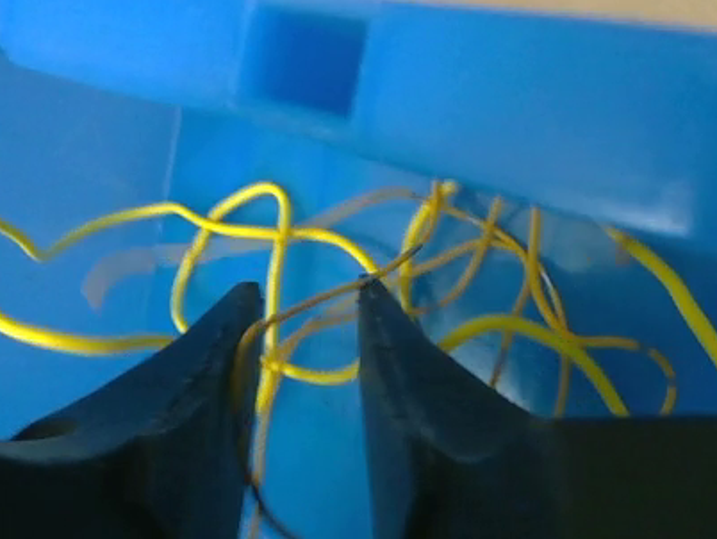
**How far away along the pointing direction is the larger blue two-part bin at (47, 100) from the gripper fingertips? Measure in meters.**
0.068 meters

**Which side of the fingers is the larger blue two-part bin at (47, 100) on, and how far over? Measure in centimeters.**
left: 7.5 centimeters

